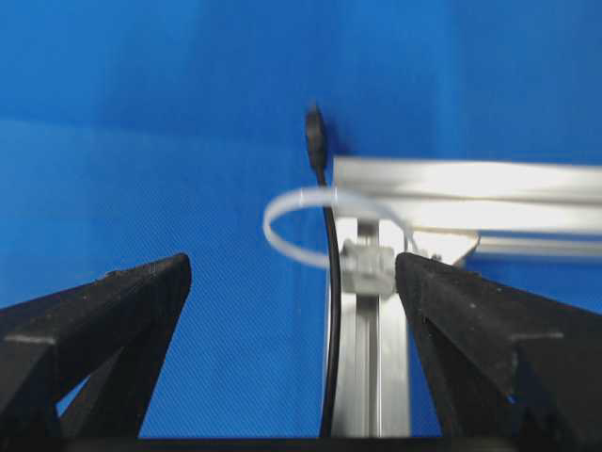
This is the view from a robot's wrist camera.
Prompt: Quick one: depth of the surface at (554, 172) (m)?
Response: 0.238 meters

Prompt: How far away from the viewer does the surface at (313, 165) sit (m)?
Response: 0.261 meters

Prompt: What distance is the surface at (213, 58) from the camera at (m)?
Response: 0.309 meters

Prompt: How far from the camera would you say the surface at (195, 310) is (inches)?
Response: 9.9 inches

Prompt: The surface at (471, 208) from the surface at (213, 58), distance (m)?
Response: 0.154 meters

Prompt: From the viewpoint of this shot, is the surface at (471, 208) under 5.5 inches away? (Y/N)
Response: N

